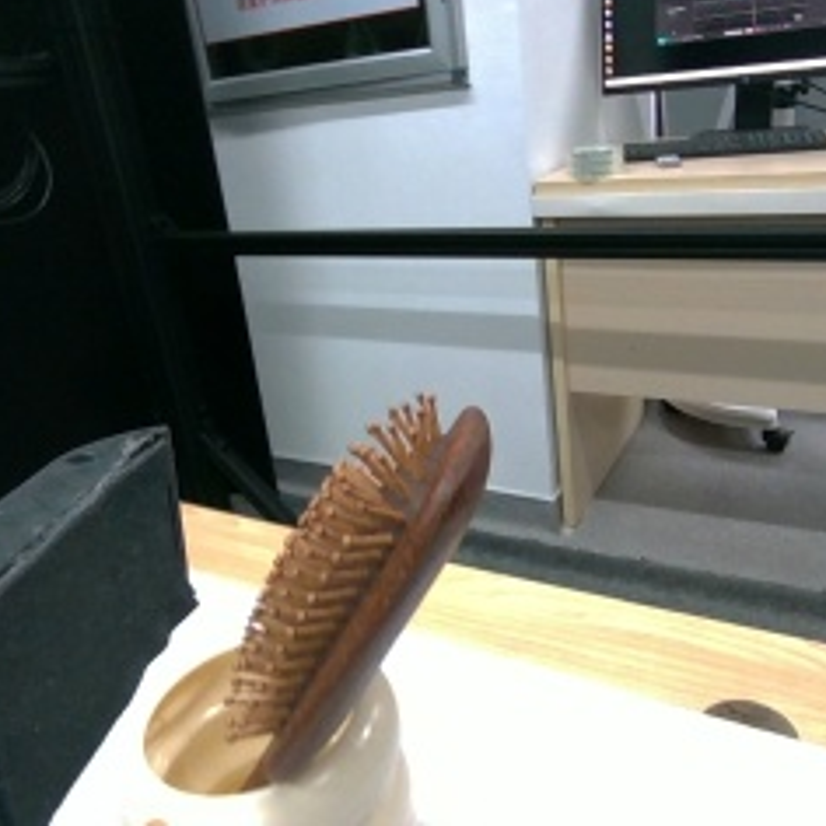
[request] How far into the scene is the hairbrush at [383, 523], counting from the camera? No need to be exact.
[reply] around 21 centimetres
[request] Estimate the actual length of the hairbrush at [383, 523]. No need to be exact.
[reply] around 11 centimetres
